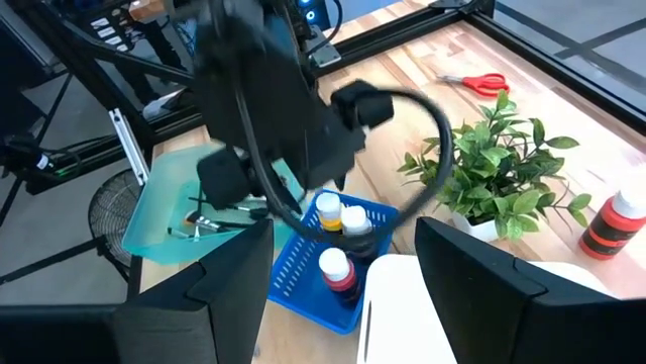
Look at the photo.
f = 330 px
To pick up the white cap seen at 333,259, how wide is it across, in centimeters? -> About 2.7 cm
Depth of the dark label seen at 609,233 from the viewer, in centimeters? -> About 32.2 cm
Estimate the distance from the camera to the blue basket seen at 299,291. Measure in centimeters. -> About 41.4 cm
